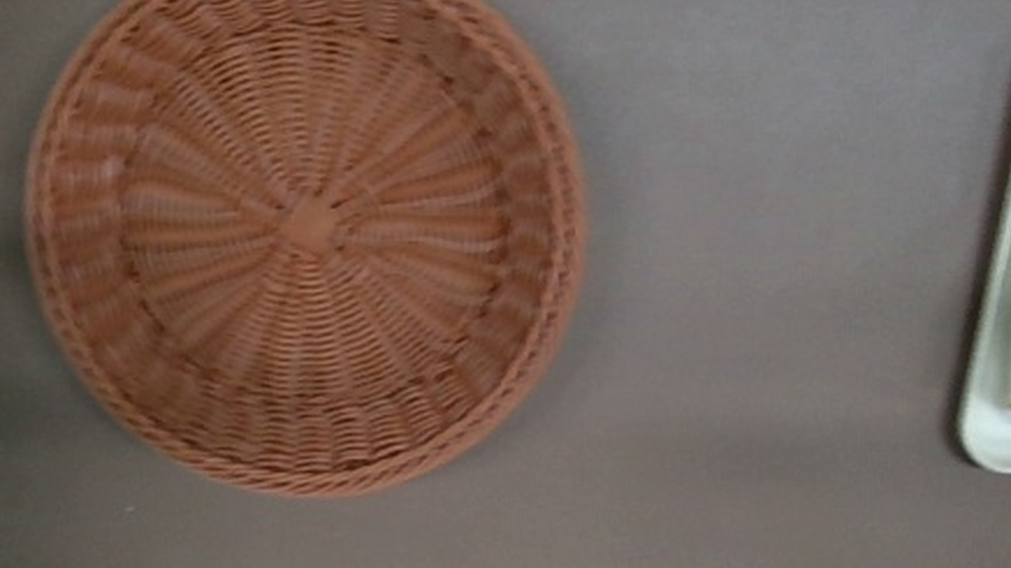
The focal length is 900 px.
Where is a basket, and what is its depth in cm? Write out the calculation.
Location: (307, 181)
Edges: (28, 215), (583, 215)
Size in the image = 583 - 28 = 555 px
Real size ~ 28.9 cm
Distance = focal length * real size / size in the image = 900 * 28.9 / 555 = 46.9 cm
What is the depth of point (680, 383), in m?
0.545
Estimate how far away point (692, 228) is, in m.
0.521
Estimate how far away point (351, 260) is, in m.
0.517
